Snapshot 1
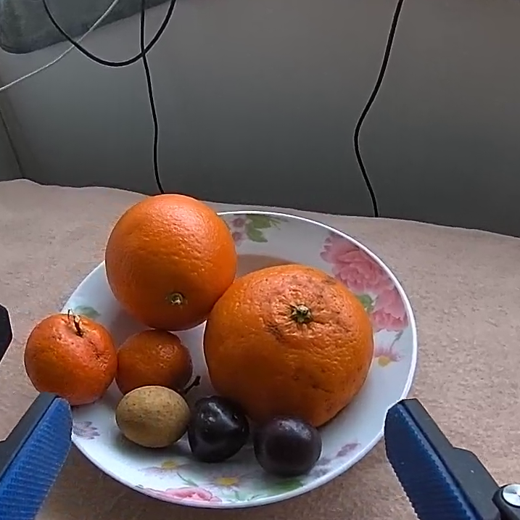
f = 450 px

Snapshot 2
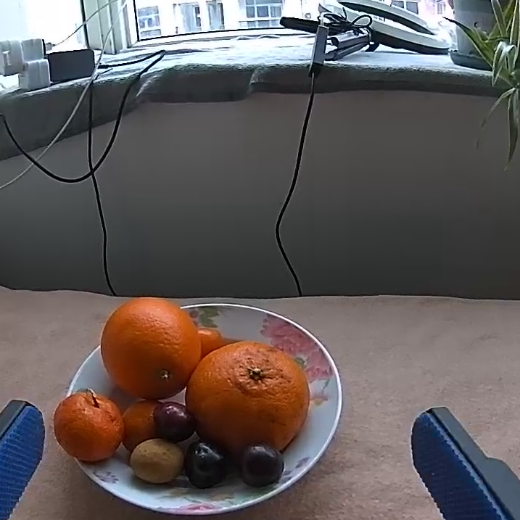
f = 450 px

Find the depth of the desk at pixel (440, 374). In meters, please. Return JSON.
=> {"value_m": 0.305}
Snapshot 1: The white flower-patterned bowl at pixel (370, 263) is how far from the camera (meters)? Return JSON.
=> {"value_m": 0.231}
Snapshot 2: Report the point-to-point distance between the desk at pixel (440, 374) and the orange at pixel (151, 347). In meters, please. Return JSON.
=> {"value_m": 0.214}
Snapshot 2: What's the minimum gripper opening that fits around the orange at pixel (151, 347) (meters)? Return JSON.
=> {"value_m": 0.064}
